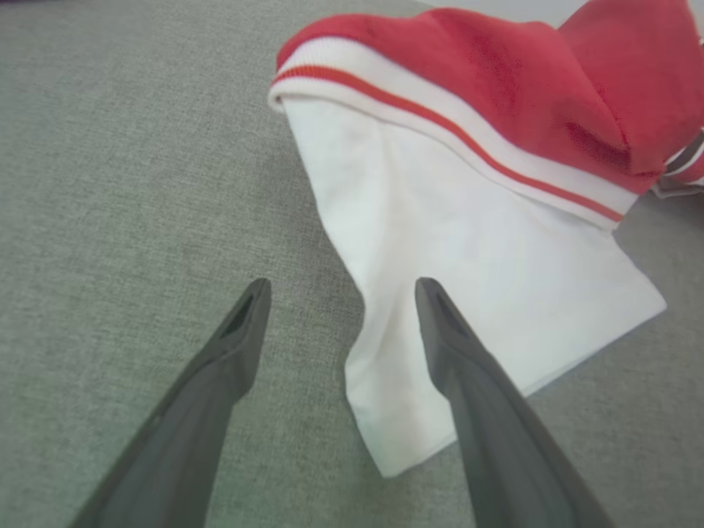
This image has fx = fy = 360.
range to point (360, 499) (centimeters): 10.1
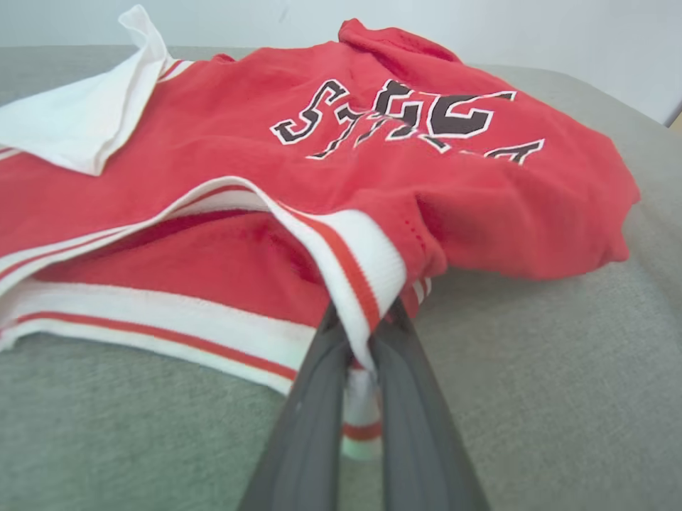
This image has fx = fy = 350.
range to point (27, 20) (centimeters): 40.4
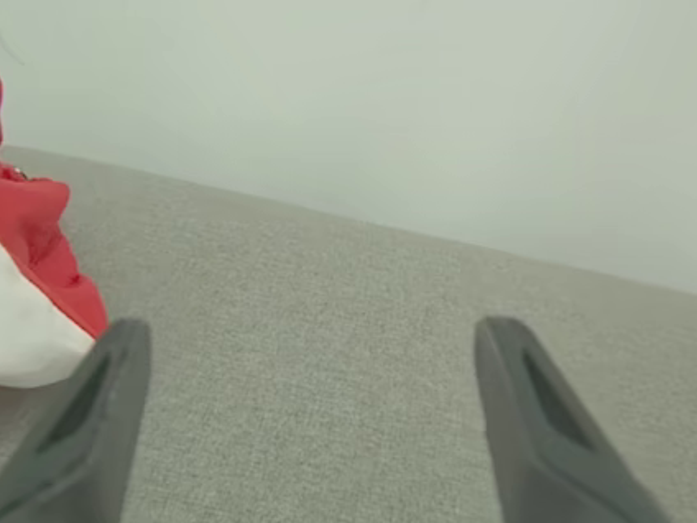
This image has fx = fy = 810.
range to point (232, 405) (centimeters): 30.2
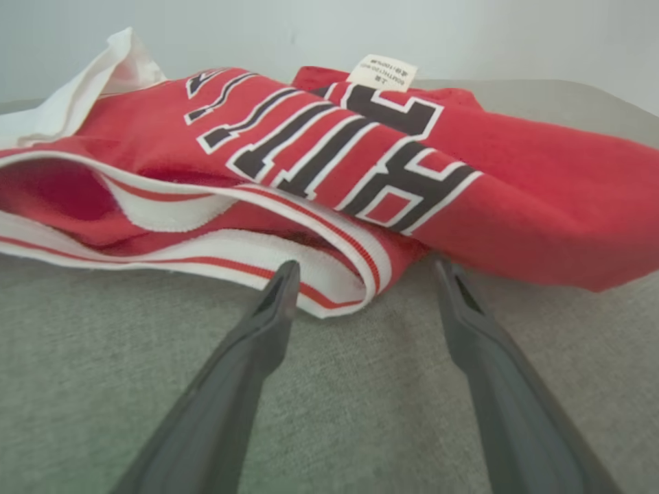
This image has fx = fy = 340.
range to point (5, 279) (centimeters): 12.8
